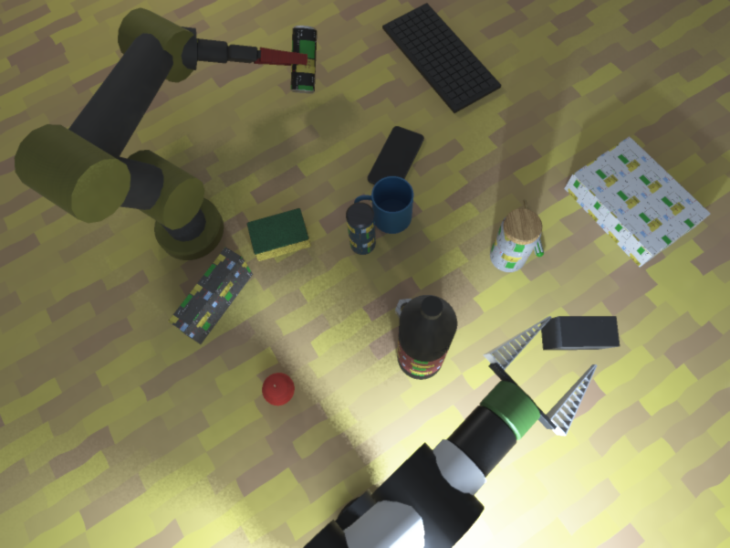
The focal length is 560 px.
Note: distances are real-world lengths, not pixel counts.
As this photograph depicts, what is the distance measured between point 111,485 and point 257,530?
0.279 meters

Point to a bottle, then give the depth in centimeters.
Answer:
[425, 335], 80.7 centimeters

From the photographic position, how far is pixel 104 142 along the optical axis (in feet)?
2.750

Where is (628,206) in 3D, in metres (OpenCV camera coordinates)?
(0.517, -0.132, 1.091)

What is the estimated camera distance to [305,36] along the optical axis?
117.6cm

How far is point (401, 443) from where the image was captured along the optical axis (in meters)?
1.003

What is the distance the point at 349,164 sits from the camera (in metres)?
1.220

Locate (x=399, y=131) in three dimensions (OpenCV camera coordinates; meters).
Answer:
(0.076, -0.316, 1.236)

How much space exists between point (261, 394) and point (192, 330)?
0.174m

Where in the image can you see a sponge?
(278,234)

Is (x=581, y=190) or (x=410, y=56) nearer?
(x=581, y=190)

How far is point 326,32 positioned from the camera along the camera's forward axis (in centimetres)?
136.0

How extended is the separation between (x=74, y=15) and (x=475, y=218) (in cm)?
114.1

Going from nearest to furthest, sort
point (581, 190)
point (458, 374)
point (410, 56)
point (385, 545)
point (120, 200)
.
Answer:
point (385, 545) → point (120, 200) → point (458, 374) → point (581, 190) → point (410, 56)

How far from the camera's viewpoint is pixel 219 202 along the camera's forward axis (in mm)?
1199

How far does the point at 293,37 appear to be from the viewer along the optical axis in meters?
1.187

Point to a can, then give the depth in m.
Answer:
[304,71], 1.195 m

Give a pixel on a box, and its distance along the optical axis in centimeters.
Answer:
(212,296), 102.3 centimeters

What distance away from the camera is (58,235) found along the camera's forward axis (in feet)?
3.889

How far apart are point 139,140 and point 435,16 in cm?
75.8

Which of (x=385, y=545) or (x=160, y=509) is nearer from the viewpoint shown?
(x=385, y=545)
